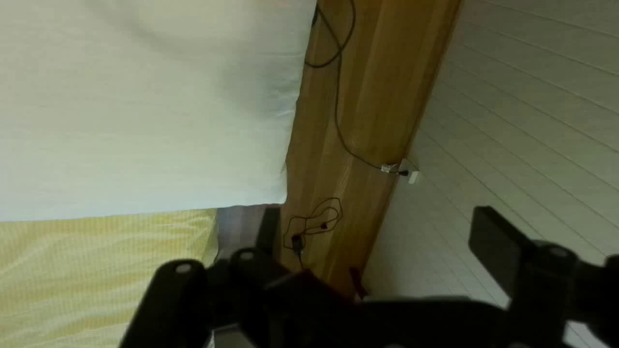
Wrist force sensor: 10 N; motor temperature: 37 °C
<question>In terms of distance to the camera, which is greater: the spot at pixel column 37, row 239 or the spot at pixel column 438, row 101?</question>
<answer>The spot at pixel column 438, row 101</answer>
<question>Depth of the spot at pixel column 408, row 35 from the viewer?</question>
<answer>Roughly 1.35 m</answer>
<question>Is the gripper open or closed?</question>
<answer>The gripper is open.</answer>
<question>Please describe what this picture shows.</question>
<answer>The picture shows a black gripper in the foreground, with a white surface, yellow striped fabric, a wooden floor with dark cables, and a pale panelled wall beyond it.</answer>
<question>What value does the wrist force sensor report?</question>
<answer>The wrist force sensor reports 10 N.</answer>
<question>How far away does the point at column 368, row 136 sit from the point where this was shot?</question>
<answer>Roughly 1.60 m</answer>
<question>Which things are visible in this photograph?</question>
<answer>A white surface, yellow fabric, dark cables, a wooden floor, a pale wall and a black gripper are visible.</answer>
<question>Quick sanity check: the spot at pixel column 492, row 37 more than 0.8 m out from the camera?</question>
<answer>Yep</answer>
